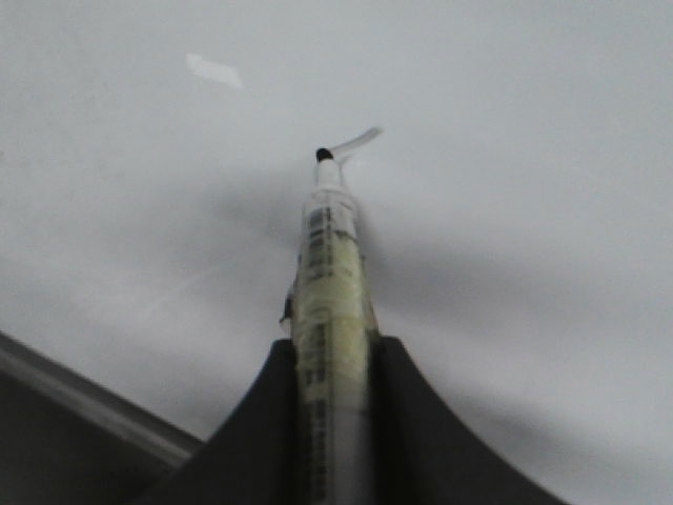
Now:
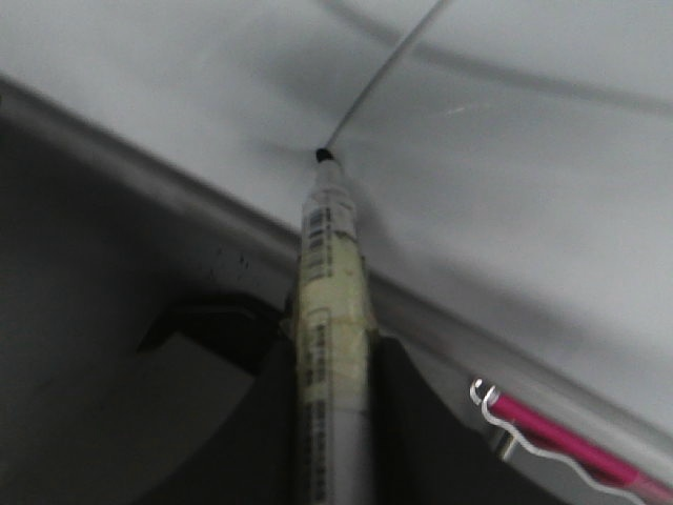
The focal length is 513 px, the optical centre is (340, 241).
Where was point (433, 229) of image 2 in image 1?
hidden
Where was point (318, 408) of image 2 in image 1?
moved
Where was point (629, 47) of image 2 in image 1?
[430, 316]
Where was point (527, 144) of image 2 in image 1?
hidden
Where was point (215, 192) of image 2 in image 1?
[144, 414]
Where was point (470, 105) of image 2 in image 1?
hidden
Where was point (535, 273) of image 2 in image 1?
hidden
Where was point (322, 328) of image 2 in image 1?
moved
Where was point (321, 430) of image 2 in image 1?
moved
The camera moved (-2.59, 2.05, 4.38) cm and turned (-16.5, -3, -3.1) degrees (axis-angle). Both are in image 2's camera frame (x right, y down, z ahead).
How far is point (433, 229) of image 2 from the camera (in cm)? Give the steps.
Match in image 1: hidden, so can't triangulate
Depth ≈ 15.5 cm
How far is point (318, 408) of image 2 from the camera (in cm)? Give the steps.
Match in image 1: it moved, so can't triangulate
Depth ≈ 9.1 cm
